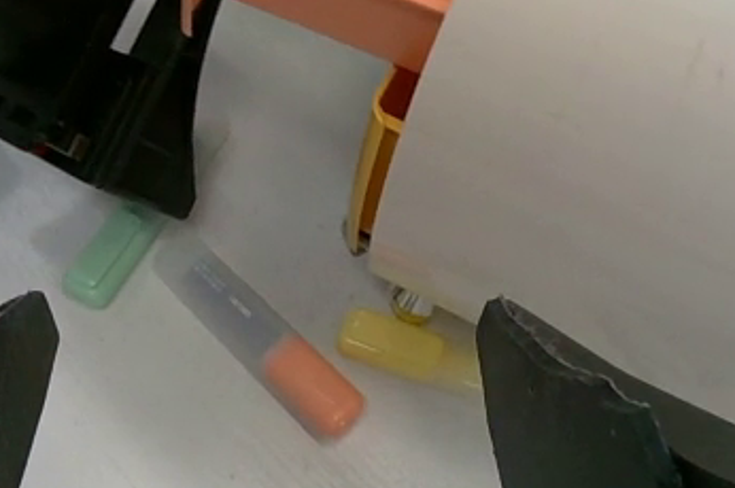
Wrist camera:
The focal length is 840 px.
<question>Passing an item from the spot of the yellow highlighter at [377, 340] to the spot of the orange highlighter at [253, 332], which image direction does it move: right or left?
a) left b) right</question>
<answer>a) left</answer>
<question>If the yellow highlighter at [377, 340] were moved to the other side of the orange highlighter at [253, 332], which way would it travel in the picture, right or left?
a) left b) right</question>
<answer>a) left</answer>
